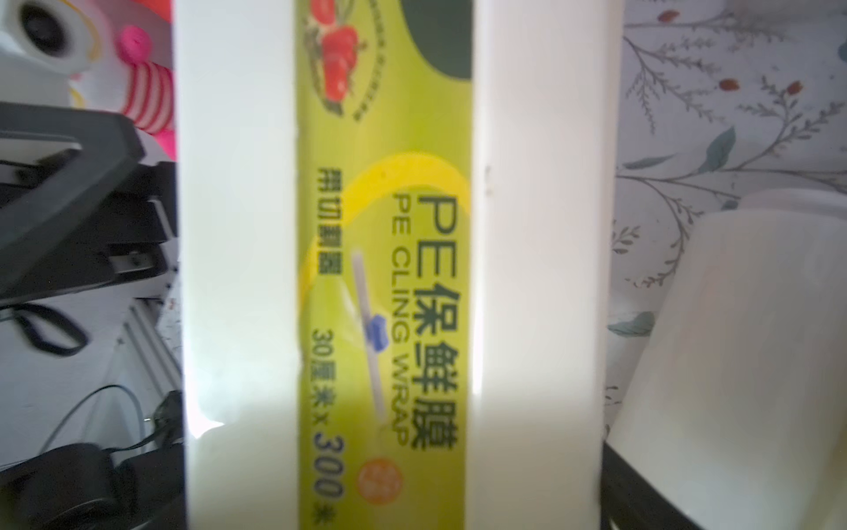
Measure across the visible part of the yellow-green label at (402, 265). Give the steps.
Real size ≈ 3.0 cm
Endpoints: (300, 265), (468, 265)
Size in pixels = 468 - 300 = 168 px
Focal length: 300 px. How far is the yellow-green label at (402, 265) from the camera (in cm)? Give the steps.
Depth = focal length × real size / size in pixels = 300 × 3.0 / 168 = 5.4 cm
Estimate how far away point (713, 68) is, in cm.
18.5
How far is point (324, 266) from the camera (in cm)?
5.3
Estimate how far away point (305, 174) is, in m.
0.052
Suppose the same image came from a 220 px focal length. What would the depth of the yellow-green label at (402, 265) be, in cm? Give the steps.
Depth = focal length × real size / size in pixels = 220 × 3.0 / 168 = 3.9 cm
